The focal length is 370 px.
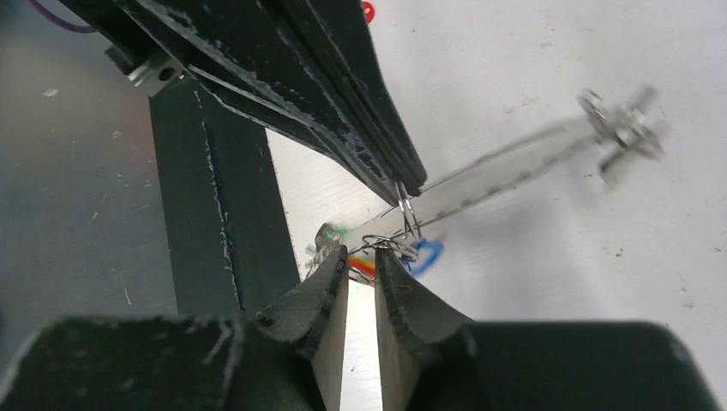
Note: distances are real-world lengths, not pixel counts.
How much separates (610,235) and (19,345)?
571 millimetres

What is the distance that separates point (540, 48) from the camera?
254 mm

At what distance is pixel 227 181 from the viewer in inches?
13.14

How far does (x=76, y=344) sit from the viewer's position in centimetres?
3.2

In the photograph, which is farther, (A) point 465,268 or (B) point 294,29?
(A) point 465,268

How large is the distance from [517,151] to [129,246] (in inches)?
14.34

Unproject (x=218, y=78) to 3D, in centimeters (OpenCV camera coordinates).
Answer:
(-4.4, -3.9, 11.1)

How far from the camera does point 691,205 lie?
21.1cm

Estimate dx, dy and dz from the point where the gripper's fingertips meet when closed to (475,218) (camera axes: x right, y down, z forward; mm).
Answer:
(77, -11, 103)

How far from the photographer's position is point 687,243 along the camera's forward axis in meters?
0.21

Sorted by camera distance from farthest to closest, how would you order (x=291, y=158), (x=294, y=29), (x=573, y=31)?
(x=291, y=158) > (x=573, y=31) > (x=294, y=29)

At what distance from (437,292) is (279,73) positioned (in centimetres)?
20.3

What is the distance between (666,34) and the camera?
22.9 centimetres

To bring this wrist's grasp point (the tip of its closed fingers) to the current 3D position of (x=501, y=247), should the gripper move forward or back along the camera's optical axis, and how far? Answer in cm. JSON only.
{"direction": "forward", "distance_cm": 9.5}

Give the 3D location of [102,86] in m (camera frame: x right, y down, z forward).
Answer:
(-0.298, -0.139, 0.417)

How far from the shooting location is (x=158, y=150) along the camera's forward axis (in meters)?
0.37

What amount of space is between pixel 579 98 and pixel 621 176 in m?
0.06

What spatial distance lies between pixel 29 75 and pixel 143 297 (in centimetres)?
35.8

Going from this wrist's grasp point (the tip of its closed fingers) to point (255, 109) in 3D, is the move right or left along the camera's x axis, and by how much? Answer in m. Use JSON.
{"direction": "left", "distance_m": 0.037}

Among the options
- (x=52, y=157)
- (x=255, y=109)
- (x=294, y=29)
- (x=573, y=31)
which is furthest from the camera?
(x=52, y=157)

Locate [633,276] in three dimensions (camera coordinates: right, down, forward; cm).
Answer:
(15.8, 4.0, 21.6)

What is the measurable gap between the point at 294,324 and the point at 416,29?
0.28 meters

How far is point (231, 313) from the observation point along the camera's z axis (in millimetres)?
312

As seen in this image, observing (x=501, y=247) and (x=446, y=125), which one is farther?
(x=446, y=125)

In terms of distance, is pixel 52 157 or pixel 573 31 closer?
pixel 573 31

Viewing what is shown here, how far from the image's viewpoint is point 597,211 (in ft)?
0.75

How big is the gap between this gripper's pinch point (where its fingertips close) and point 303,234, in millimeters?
156
